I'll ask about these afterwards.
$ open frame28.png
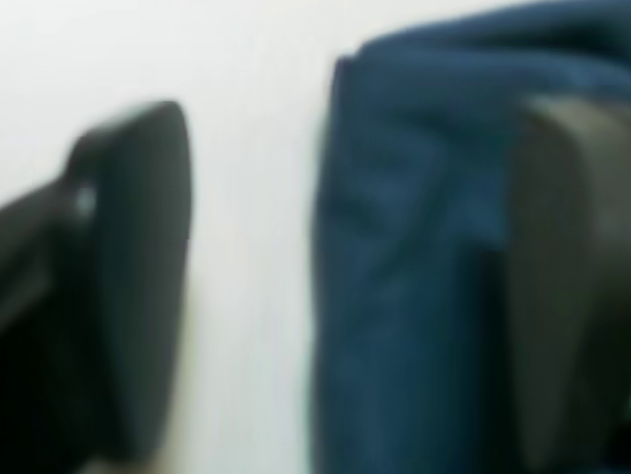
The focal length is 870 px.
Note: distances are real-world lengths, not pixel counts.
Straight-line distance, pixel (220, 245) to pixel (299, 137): 22mm.
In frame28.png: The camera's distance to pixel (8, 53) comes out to 134mm.
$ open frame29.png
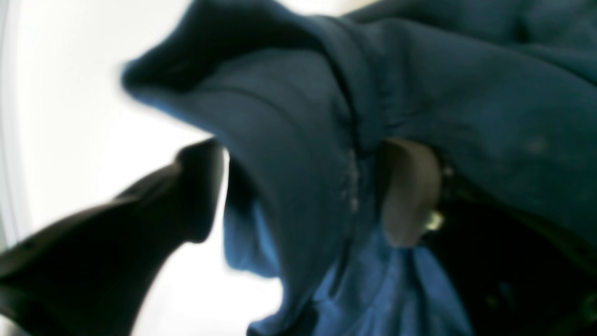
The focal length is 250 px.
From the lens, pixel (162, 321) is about 240mm away.
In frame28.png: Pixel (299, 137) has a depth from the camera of 145mm.
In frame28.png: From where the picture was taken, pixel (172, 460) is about 137mm away.
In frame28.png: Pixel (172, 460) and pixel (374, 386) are 35mm apart.
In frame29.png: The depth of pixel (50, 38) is 211mm.
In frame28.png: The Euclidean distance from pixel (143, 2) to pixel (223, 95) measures 19mm.
